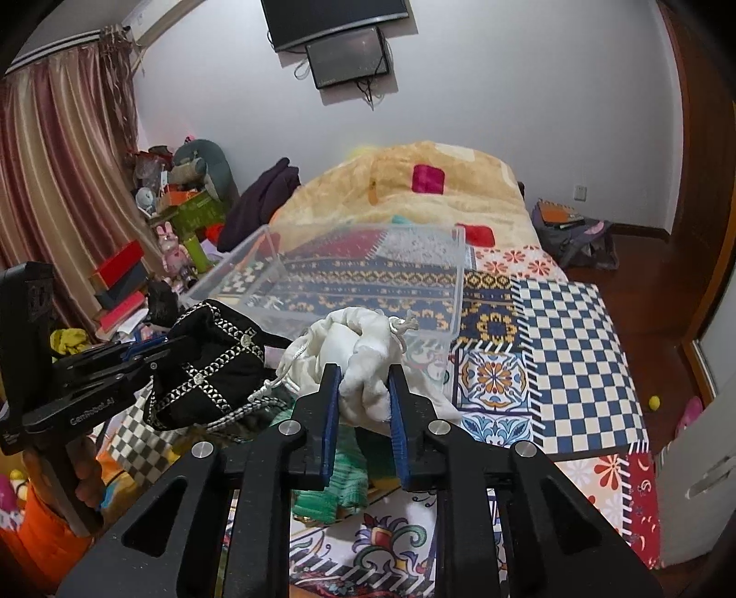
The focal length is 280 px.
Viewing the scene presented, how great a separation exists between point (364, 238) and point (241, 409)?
24.8cm

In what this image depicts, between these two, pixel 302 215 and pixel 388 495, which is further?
pixel 302 215

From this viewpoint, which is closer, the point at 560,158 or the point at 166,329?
the point at 166,329

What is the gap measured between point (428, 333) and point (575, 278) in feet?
4.346

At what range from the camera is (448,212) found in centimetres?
60.1

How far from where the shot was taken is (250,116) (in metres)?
1.367

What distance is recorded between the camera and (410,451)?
2.61 inches

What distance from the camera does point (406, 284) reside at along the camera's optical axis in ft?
1.103

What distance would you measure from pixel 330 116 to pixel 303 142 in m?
0.233

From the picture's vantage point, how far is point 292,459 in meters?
0.065

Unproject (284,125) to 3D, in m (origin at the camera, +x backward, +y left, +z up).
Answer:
(-1.391, 0.442, 1.060)

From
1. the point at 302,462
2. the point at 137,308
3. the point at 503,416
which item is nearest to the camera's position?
the point at 302,462

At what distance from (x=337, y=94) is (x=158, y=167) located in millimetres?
1349

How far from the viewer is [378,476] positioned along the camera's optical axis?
0.147 metres

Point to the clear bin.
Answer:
(368, 276)

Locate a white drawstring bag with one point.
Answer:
(354, 350)

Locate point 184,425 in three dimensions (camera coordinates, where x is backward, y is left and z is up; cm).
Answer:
(-15.6, 12.1, -8.3)

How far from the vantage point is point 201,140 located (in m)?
1.447

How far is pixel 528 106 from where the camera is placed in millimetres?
1004
